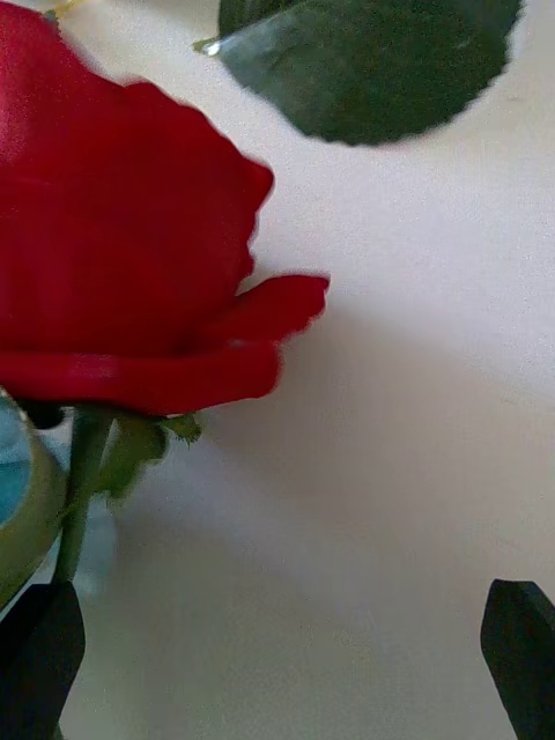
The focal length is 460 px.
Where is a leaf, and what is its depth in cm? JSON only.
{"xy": [330, 71], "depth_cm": 13.7}
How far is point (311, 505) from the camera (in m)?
0.124
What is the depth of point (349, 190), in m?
0.140
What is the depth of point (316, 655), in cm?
11.8
